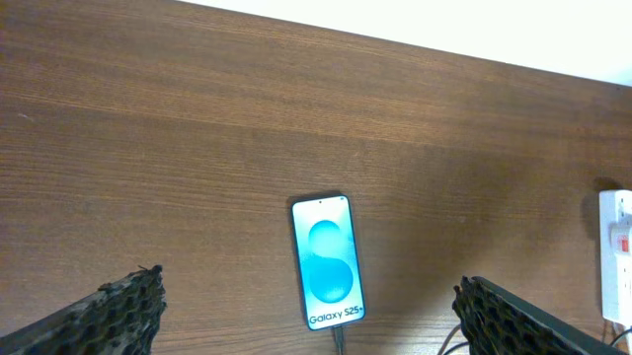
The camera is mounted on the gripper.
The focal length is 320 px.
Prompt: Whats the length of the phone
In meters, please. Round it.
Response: 0.16 m

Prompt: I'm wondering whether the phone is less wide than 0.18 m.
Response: yes

